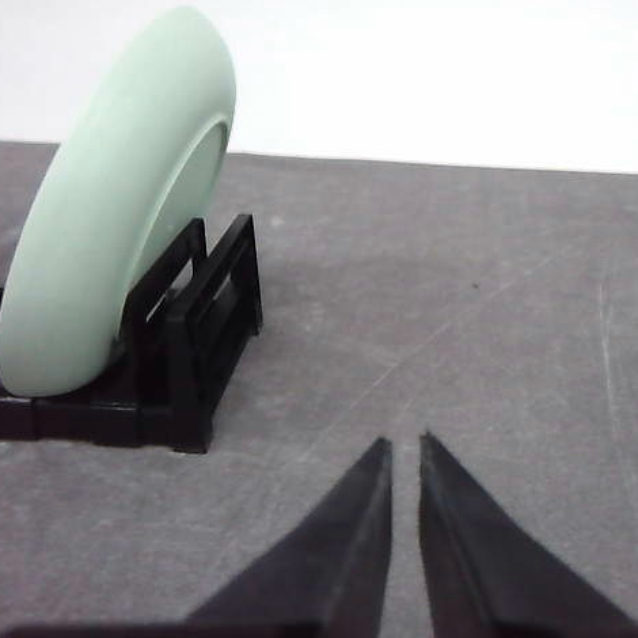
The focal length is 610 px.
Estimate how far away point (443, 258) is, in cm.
49.8
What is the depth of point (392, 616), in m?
0.234
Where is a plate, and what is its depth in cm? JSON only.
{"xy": [132, 175], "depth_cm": 22.6}
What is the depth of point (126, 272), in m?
0.248
